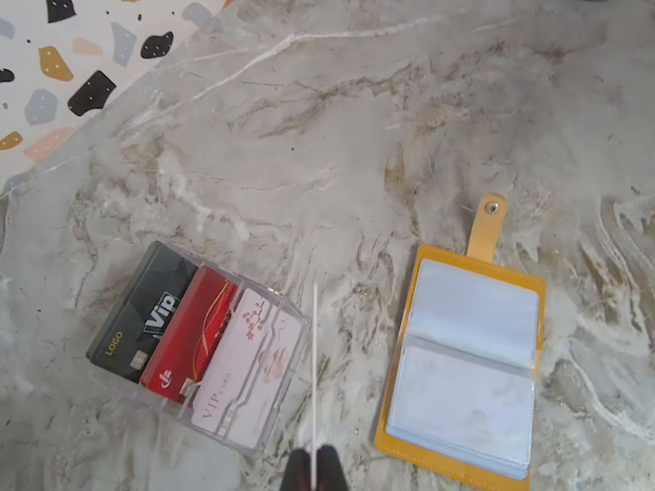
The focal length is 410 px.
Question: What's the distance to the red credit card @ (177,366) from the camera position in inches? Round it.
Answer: 11

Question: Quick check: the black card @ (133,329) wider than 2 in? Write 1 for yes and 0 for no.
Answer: 0

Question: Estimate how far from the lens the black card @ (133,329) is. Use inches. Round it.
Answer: 11

